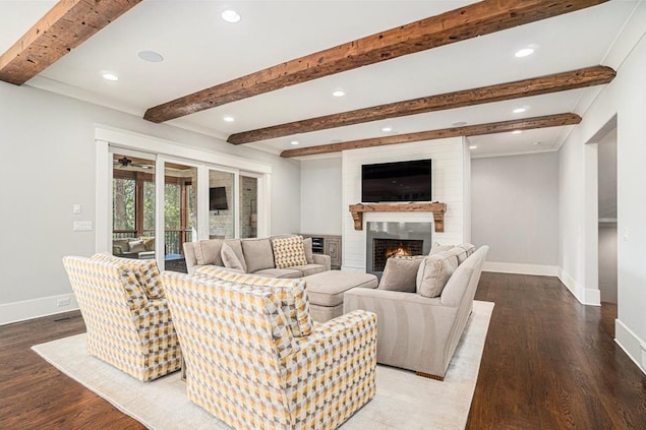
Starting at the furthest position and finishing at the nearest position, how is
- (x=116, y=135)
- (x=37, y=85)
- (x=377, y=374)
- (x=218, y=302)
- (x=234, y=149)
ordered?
(x=234, y=149) → (x=116, y=135) → (x=37, y=85) → (x=377, y=374) → (x=218, y=302)

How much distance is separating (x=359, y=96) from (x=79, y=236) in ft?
13.1

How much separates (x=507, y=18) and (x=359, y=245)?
5246mm

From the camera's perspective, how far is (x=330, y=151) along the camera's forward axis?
24.2 feet

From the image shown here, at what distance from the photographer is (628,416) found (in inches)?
80.1

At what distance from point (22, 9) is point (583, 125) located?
6395mm

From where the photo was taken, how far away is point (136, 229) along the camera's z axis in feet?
16.5

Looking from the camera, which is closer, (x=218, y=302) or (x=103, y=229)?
(x=218, y=302)

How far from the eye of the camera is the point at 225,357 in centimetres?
174

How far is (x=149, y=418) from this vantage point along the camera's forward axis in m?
1.97

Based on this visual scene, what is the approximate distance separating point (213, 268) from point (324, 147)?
18.4 ft

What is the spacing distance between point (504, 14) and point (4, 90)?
16.0 ft

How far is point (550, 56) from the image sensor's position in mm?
3291

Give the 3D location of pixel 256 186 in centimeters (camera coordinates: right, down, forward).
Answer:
(-144, -62, 744)

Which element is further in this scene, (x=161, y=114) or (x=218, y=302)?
(x=161, y=114)

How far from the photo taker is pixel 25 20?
109 inches

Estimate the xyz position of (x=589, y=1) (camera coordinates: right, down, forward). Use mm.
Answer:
(1714, -1375, 2196)

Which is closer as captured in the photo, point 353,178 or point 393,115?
point 393,115

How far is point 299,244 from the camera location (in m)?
5.37

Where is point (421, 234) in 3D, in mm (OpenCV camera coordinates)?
(1886, 368, 6518)

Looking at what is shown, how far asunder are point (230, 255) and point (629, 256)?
410 centimetres

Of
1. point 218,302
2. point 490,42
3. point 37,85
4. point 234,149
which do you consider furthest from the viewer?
point 234,149

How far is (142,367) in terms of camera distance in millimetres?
2344
